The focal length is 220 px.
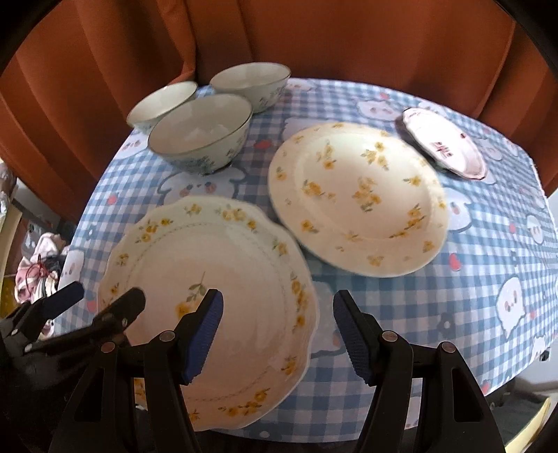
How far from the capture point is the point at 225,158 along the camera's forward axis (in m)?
0.215

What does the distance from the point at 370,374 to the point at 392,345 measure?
14mm

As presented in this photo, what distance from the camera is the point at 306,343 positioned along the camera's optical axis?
0.446ft

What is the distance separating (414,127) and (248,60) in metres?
0.355

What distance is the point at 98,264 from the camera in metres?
0.213

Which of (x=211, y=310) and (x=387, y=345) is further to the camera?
(x=211, y=310)

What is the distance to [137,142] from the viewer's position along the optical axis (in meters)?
0.315

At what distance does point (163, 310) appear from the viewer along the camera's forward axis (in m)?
0.181

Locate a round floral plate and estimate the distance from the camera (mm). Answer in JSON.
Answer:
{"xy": [359, 199], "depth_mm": 224}

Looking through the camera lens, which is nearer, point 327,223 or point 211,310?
point 211,310

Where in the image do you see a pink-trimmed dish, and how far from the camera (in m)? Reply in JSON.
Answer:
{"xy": [443, 146], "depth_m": 0.269}

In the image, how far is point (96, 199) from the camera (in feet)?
0.864

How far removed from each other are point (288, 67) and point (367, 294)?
46.1 cm

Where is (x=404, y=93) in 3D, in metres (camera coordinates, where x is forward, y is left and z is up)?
(0.357, -0.303, 0.349)

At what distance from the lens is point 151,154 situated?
293 mm

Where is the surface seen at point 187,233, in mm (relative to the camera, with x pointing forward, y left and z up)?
(206, 92, 5)

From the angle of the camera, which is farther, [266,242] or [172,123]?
[172,123]

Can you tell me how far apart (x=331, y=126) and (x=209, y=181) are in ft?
0.562

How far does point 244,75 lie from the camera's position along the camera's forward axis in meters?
0.293
